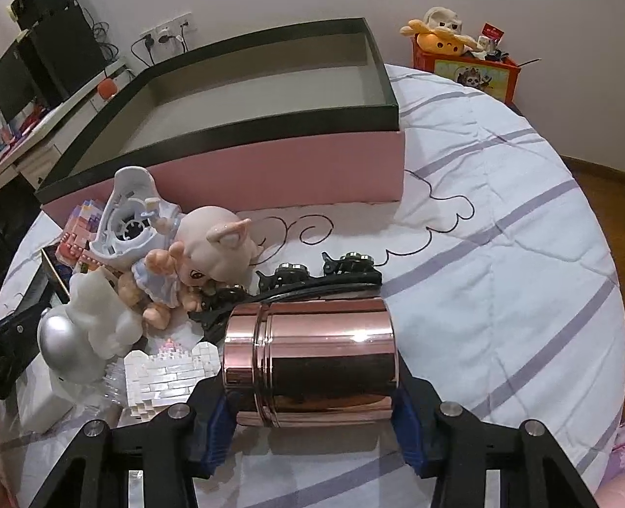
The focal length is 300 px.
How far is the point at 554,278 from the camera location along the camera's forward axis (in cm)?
11.9

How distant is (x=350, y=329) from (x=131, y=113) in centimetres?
35.9

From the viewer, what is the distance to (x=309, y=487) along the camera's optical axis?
0.294 ft

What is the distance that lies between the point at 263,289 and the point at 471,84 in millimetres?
961

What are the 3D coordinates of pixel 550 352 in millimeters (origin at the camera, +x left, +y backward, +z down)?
(-108, -100, 42)

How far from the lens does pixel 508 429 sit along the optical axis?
0.063 meters

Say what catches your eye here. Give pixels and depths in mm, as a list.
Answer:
- rose-gold can (313,358): 86 mm
- black hair clip (320,282): 135 mm
- white brick model (167,378): 102 mm
- pig doll (206,250): 127 mm

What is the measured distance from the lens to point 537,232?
0.136 meters

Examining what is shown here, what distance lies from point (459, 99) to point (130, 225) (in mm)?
274

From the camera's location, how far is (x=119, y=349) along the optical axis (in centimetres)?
12.2

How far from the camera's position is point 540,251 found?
0.129 meters

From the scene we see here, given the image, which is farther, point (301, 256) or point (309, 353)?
point (301, 256)

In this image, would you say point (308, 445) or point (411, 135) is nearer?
point (308, 445)

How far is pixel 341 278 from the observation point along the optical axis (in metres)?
0.134

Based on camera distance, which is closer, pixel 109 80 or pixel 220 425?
pixel 220 425

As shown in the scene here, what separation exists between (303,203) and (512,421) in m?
0.155

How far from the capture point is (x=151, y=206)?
124 millimetres

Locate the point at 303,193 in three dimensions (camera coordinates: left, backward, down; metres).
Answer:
(0.005, -0.167, -0.034)
